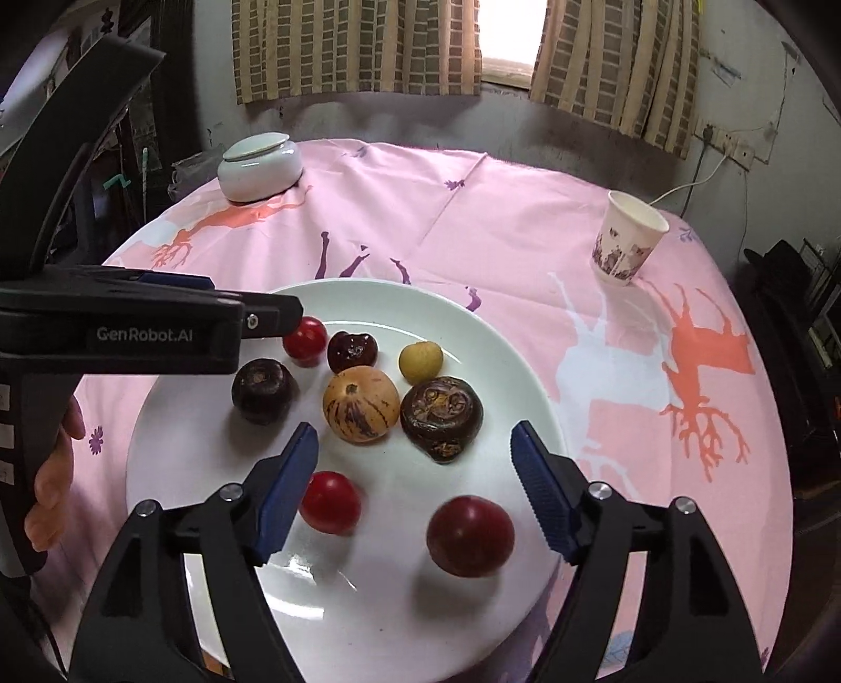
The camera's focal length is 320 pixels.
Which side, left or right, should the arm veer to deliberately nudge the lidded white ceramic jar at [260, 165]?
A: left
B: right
A
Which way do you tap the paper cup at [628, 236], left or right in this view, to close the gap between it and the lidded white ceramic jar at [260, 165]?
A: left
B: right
A
